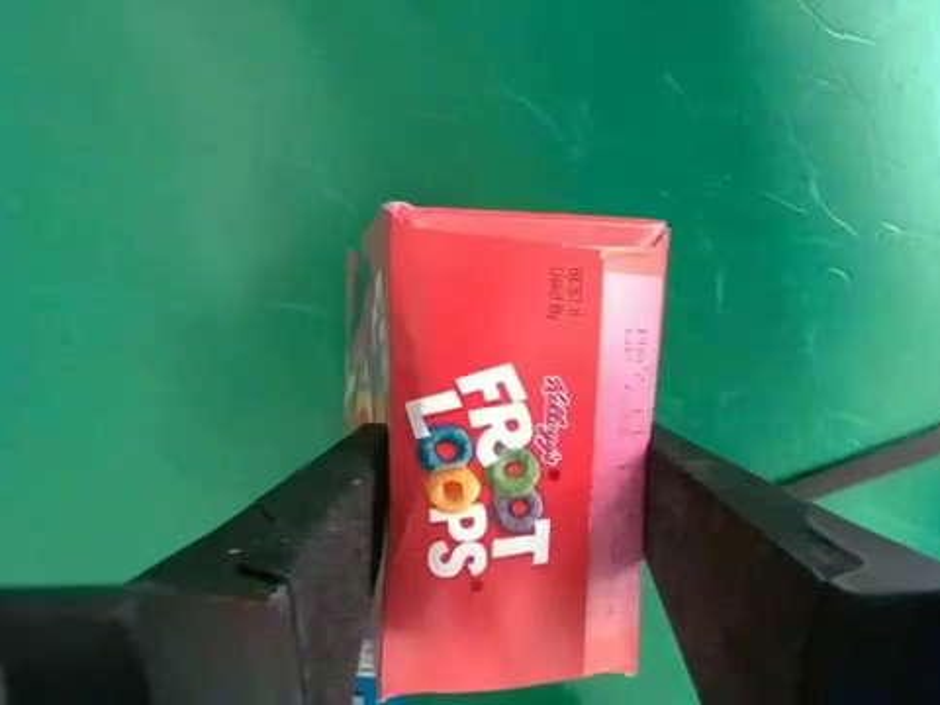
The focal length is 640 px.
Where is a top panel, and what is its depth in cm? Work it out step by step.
Location: (508, 335)
Endpoints: (388, 449), (647, 449)
Size in pixels = 647 - 388 = 259 px
Actual size ≈ 3.8 cm
Depth = focal length * actual size / size in pixels = 640 * 3.8 / 259 = 9.4 cm
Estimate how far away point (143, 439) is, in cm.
20.0
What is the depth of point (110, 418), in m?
0.198
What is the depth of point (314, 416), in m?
0.207
